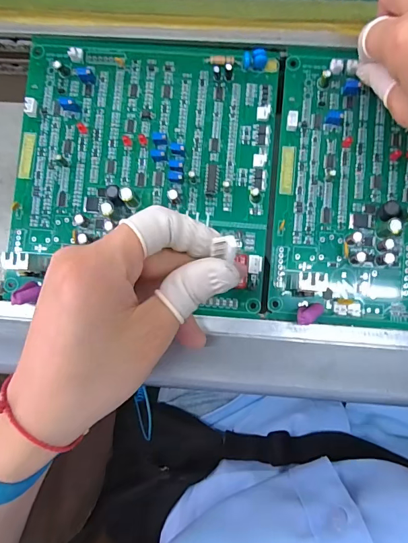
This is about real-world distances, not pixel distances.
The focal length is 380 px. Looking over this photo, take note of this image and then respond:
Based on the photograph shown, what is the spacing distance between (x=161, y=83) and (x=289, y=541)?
0.980 ft

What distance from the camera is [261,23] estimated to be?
263mm

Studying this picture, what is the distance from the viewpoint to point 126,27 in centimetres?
27.2

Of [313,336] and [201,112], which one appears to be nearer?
[313,336]

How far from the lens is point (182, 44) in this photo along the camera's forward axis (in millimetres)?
272

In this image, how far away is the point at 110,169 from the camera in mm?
271

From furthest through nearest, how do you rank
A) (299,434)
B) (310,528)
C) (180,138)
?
1. (299,434)
2. (180,138)
3. (310,528)

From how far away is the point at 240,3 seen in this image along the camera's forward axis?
10.41 inches

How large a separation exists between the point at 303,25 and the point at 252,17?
0.035 meters

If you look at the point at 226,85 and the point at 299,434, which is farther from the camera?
the point at 299,434

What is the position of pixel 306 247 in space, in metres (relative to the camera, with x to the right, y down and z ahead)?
(0.069, -0.016, 0.259)

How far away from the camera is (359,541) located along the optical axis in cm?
19.4

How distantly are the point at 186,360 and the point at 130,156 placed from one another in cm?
14.6

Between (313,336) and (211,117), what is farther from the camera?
(211,117)

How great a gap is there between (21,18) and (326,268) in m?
0.277

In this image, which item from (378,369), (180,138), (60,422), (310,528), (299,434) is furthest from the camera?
(299,434)

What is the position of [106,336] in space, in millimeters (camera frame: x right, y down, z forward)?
(-39, 26, 155)

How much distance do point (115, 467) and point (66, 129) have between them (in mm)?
350

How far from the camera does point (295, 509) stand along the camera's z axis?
0.224 m

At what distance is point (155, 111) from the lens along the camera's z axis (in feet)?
0.892

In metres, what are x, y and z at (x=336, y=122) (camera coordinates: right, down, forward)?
(0.091, -0.103, 0.263)

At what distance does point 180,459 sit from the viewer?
1.191 ft

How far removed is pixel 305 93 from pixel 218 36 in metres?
0.072
